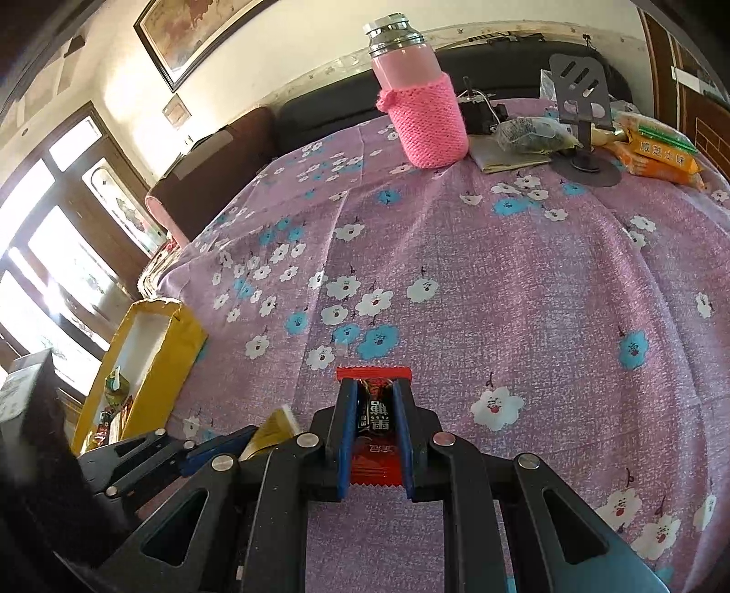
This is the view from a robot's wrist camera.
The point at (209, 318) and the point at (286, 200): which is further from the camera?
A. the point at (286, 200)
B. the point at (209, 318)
A
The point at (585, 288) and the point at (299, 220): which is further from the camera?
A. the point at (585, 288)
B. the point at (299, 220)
B
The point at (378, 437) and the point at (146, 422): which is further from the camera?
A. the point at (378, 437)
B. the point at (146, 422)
B
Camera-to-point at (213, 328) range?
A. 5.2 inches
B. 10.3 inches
B
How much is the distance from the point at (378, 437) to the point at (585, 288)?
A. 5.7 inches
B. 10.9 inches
A
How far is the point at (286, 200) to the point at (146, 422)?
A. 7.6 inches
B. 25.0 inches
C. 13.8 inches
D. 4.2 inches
C
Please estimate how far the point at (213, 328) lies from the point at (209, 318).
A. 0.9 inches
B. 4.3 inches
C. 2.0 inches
A
